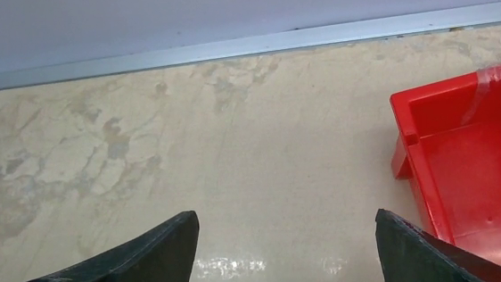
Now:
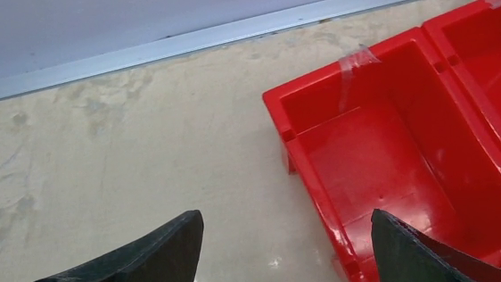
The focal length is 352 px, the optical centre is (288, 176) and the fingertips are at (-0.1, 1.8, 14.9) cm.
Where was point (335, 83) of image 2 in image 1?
[467, 94]
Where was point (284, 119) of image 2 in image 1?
[410, 122]
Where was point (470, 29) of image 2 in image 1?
out of view
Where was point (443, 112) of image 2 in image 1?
out of view
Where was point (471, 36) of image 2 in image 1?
out of view
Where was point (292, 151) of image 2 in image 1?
[413, 155]
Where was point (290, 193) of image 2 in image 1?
[392, 197]
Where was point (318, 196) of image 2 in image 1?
[432, 204]
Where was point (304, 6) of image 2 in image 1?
[436, 12]
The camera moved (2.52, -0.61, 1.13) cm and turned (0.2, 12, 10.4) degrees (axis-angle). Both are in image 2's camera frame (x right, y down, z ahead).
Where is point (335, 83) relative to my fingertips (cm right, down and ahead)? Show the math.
Same point in image 1: (467, 94)
Lens distortion: small
With the camera's turn undone = (467, 94) rotated by (-0.2, -12, -10.4) degrees = (367, 79)
Disparity in x = 367 − 335 = 32 px
Pixels from centre = 367 − 288 = 79 px
Depth = (focal length × move right − pixels from centre × move ahead) ÷ disparity = (352 × 2.52 − 79 × 1.13) ÷ 32 = (887.04 − 89.27) ÷ 32 = 797.77 ÷ 32 = 24.9 cm
Right of the camera = (x − centre x) × depth ÷ focal length = (335 − 288) × 24.9 ÷ 352 = 3.3 cm
Down from the camera = (y − centre y) × depth ÷ focal length = (83 − 176) × 24.9 ÷ 352 = -6.6 cm
Offset = (right, down, depth) − fingertips = (3.3, -6.6, 24.9) − (-0.1, 1.8, 14.9) = (3.4, -8.4, 10.0) cm
Between the fingers? no
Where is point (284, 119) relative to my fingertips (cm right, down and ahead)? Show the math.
Same point in image 1: (410, 122)
Lens distortion: small
With the camera's turn undone = (410, 122) rotated by (-0.2, -12, -10.4) degrees = (321, 112)
Disparity in x = 321 − 284 = 37 px
Pixels from centre = 321 − 288 = 33 px
Depth = (focal length × move right − pixels from centre × move ahead) ÷ disparity = (352 × 2.52 − 33 × 1.13) ÷ 37 = (887.04 − 37.29) ÷ 37 = 849.75 ÷ 37 = 23.0 cm
Right of the camera = (x − centre x) × depth ÷ focal length = (284 − 288) × 23.0 ÷ 352 = -0.3 cm
Down from the camera = (y − centre y) × depth ÷ focal length = (119 − 176) × 23.0 ÷ 352 = -3.7 cm
Offset = (right, down, depth) − fingertips = (-0.3, -3.7, 23.0) − (-0.1, 1.8, 14.9) = (-0.2, -5.5, 8.1) cm
Between the fingers? no
